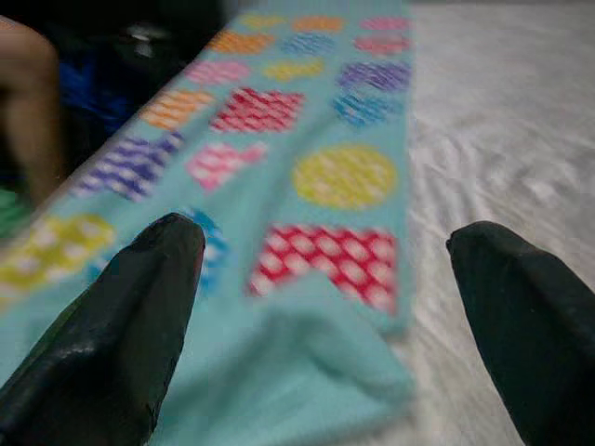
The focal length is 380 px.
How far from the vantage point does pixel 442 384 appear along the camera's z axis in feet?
0.967

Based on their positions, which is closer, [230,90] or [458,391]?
[458,391]

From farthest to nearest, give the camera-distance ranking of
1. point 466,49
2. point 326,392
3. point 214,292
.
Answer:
point 466,49, point 214,292, point 326,392

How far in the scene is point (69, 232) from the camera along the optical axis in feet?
1.378

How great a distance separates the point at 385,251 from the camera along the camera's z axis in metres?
0.395

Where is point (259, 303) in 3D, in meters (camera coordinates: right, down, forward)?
(-0.031, 0.066, 0.290)

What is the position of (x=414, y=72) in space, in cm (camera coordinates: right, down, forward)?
(23.0, -29.2, 75.7)

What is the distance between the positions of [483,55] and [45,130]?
1.018 m

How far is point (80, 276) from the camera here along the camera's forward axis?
373mm

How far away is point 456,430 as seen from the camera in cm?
26.9

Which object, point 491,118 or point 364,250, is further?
point 491,118

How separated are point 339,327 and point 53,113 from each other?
928 mm

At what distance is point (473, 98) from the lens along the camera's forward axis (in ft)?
2.181

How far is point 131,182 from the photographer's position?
48.9 cm

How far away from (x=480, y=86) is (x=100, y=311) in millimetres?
782

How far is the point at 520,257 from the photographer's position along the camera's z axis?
2.93 inches

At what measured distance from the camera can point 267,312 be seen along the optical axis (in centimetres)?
28.0

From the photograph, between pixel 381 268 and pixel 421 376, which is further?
pixel 381 268

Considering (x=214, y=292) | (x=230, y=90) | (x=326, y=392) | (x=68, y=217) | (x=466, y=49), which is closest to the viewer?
(x=326, y=392)

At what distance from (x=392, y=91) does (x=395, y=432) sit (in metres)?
0.576

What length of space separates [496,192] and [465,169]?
0.057 metres

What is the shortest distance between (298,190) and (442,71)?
1.585 ft

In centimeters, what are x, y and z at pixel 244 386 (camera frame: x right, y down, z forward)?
(-3.9, 11.8, 26.5)
